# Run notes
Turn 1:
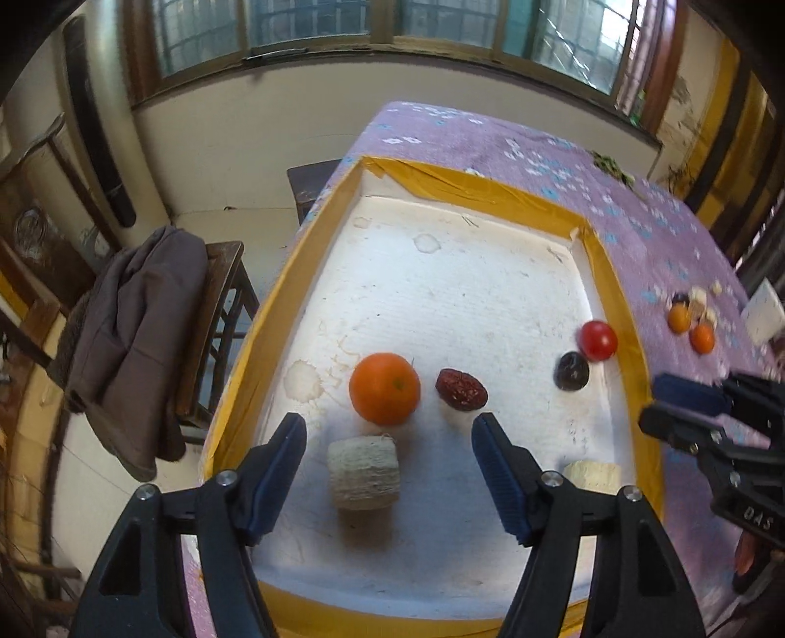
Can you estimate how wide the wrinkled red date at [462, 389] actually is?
Something like 20 mm.
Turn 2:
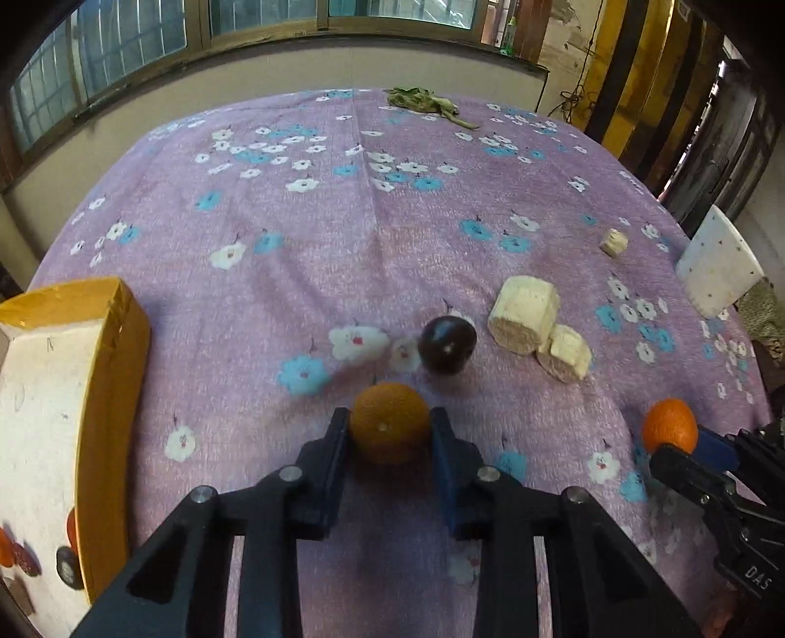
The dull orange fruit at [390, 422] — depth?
Close to 102 mm.
